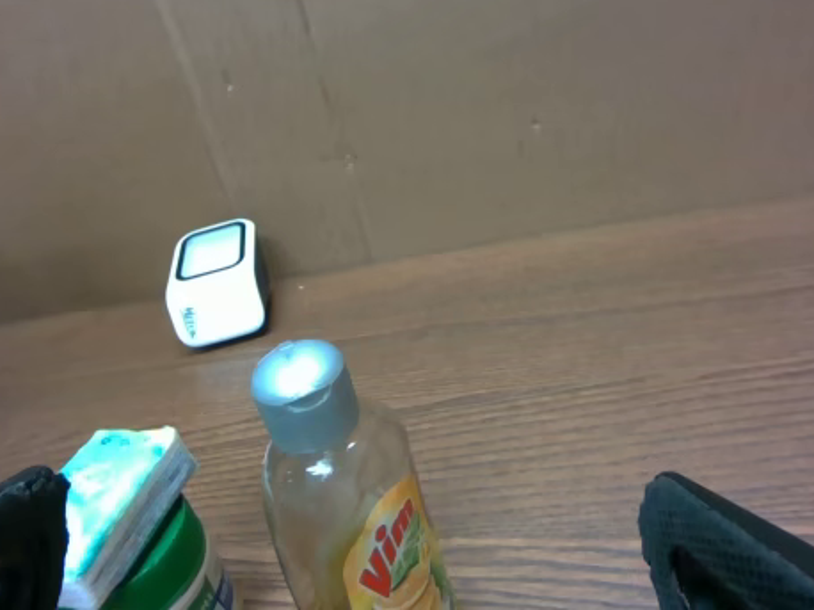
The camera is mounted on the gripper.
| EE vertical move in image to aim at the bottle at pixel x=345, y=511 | down |
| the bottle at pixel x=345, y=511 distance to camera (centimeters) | 19 |
